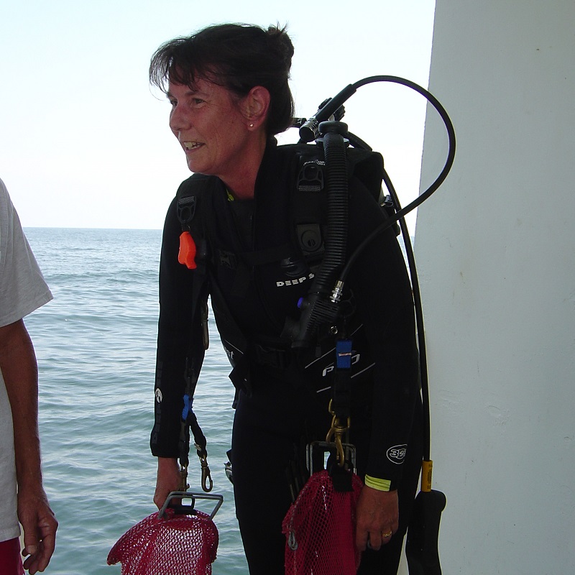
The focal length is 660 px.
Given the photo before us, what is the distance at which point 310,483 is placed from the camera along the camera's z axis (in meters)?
1.29

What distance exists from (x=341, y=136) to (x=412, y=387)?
20.1 inches

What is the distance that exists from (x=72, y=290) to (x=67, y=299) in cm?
112

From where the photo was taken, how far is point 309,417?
139cm

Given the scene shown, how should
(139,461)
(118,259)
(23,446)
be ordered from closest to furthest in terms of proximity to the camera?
(23,446) → (139,461) → (118,259)

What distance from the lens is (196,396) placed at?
5.50 metres

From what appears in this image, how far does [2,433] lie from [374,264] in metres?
0.74

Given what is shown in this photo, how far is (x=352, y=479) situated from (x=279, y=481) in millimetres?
177

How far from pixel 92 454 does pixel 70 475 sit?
1.15ft

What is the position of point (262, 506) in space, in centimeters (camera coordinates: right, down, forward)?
(-5, 47, 141)

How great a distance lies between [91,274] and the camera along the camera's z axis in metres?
14.4

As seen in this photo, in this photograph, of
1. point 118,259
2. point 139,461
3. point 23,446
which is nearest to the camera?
point 23,446

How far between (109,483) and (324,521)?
282 cm

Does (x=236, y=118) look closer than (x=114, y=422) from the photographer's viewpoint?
Yes

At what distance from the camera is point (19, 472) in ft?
4.10

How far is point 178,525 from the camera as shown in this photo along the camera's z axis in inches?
53.0

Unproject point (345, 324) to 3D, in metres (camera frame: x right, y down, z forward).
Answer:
(0.11, 0.07, 1.29)

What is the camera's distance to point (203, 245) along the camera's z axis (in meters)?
1.35

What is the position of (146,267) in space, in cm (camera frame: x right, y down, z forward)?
(-364, -51, 1714)

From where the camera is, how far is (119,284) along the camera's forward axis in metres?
13.0

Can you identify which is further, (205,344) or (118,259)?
(118,259)

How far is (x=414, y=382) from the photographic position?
129 cm

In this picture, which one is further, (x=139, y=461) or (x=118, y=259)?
(x=118, y=259)
